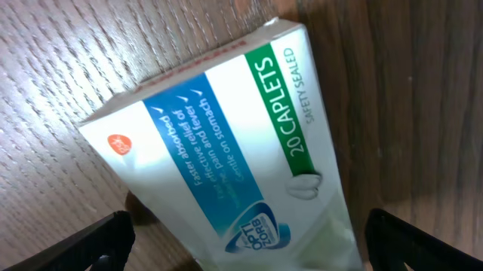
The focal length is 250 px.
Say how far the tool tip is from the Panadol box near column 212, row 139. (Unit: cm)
5.1
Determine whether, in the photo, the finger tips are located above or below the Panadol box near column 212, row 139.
below
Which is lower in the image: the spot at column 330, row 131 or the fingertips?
the fingertips
